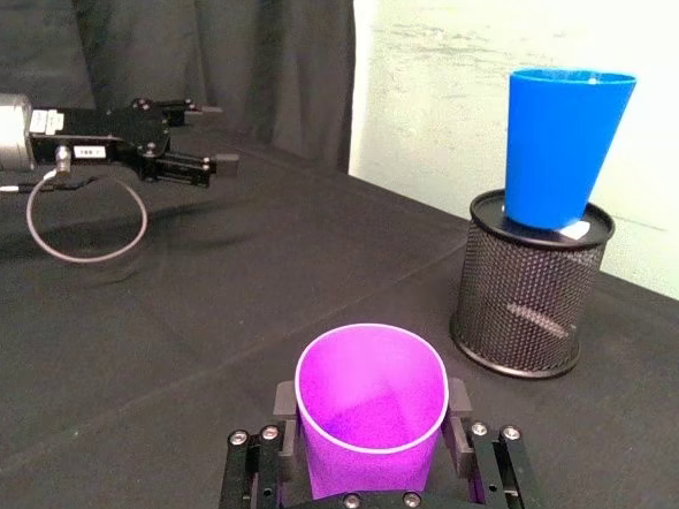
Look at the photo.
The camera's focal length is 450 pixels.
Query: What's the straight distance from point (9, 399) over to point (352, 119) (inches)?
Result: 34.8 in
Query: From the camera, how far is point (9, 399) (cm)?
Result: 26.0 cm
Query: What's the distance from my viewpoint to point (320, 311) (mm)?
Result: 353 mm
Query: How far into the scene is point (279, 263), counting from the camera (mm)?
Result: 419 mm
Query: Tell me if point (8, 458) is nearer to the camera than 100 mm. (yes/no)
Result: no
